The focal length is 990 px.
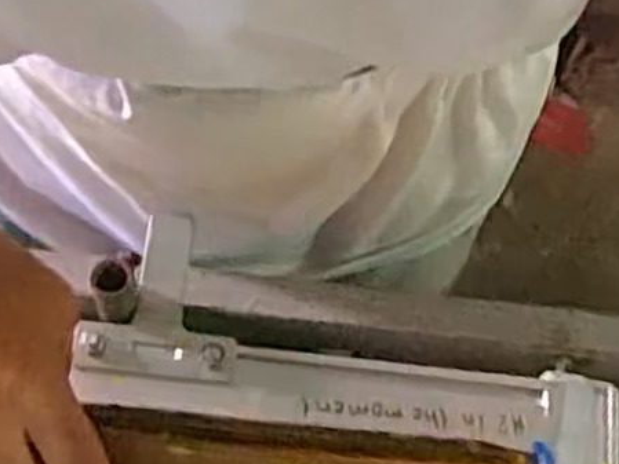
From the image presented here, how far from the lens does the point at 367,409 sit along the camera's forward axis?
1.655 ft

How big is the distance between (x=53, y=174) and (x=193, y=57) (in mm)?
227

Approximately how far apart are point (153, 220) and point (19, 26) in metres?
0.190

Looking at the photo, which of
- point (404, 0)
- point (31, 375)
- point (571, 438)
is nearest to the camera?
point (404, 0)

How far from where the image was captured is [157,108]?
1.504 feet

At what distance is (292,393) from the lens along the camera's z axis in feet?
1.660

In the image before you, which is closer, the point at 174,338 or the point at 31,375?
the point at 31,375

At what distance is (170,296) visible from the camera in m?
0.517

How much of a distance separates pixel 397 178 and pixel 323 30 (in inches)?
8.34

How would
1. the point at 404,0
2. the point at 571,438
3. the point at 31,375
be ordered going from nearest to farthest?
the point at 404,0 < the point at 31,375 < the point at 571,438

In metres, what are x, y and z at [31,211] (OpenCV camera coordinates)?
(-0.163, -0.012, 0.583)

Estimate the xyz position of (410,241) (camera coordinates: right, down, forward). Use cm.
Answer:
(6.2, 0.6, 60.8)

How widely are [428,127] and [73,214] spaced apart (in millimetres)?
218

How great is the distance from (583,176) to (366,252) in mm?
998

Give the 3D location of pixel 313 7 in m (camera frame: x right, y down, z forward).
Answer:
(0.001, -0.069, 0.309)

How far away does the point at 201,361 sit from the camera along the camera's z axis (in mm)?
509

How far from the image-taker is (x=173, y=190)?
51.6 cm

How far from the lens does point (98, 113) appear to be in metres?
0.468

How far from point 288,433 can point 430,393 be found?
0.120m

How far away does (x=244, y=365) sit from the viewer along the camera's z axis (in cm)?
51.1

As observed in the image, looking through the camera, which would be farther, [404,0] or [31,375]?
[31,375]

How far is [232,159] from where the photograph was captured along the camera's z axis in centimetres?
48.7
